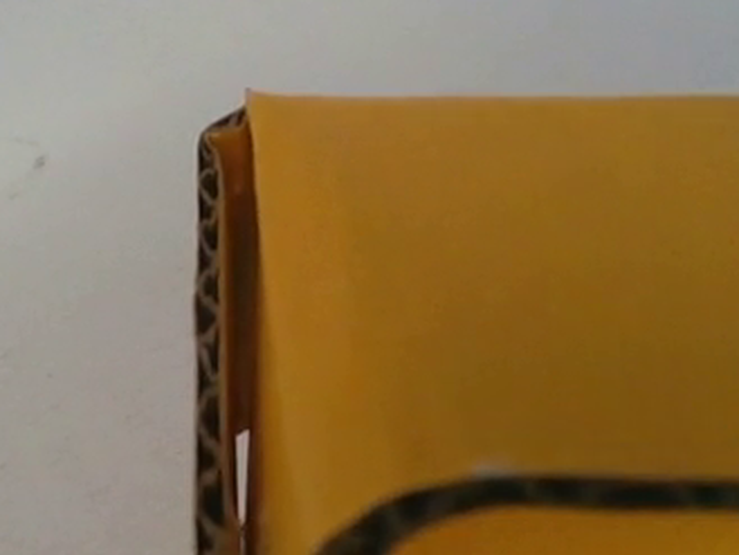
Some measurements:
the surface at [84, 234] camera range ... 0.181 metres
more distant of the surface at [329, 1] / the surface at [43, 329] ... the surface at [329, 1]
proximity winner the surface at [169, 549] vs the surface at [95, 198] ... the surface at [169, 549]
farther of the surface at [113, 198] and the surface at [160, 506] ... the surface at [113, 198]
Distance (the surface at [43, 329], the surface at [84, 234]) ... 0.025 metres
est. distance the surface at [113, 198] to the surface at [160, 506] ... 0.074 metres
